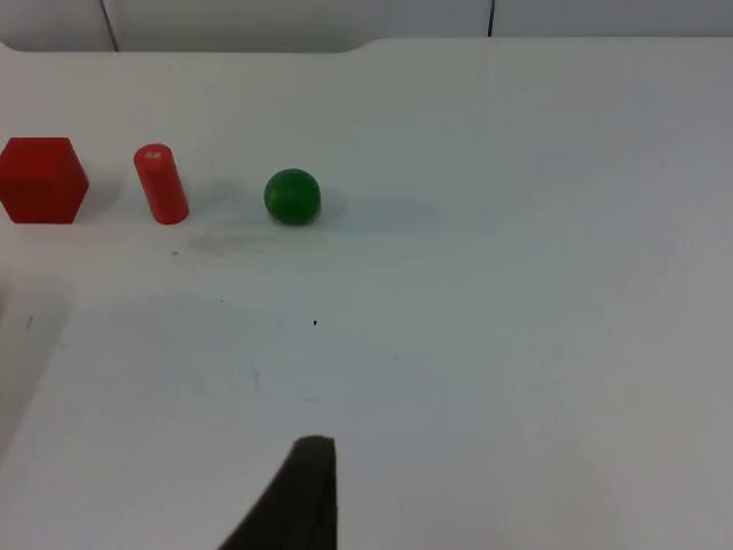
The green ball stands 1.5 inches high.
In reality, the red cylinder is 1.0 inches wide.
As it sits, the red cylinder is 2.4 inches tall.
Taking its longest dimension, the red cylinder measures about 2.5 inches.
